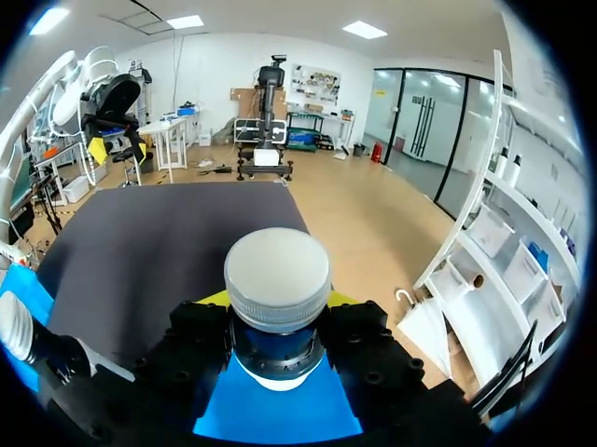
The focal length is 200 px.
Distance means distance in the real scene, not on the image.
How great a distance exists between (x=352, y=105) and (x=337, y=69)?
96.6 centimetres

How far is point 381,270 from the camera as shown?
140.3 cm

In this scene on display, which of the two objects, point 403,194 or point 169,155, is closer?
point 169,155

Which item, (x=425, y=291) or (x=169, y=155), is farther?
(x=169, y=155)

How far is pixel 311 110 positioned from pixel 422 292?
401.1 centimetres

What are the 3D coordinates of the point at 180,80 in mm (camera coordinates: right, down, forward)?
(-2149, -2773, 2818)

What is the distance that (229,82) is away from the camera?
10.314ft

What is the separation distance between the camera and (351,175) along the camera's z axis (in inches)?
117.67

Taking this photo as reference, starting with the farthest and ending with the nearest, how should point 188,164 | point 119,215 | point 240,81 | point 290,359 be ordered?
point 240,81 → point 188,164 → point 119,215 → point 290,359

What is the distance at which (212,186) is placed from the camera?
53.7 centimetres

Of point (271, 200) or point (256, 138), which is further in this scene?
point (256, 138)

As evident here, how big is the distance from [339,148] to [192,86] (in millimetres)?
3472

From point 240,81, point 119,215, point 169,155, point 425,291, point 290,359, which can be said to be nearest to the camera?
point 290,359

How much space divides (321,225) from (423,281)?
104.3 cm

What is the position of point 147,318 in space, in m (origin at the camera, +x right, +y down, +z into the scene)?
(-0.200, 0.146, 0.203)

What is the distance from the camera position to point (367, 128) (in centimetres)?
420.2

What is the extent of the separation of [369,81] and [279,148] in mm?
2929

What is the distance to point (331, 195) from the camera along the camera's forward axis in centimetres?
234.8

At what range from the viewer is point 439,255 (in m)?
1.006

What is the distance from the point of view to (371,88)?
371.8 cm

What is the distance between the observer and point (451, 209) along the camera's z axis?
92.80 inches

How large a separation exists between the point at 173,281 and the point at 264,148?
7.629 feet

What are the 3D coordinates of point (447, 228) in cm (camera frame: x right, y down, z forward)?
(216.0, 14.7, 201.7)
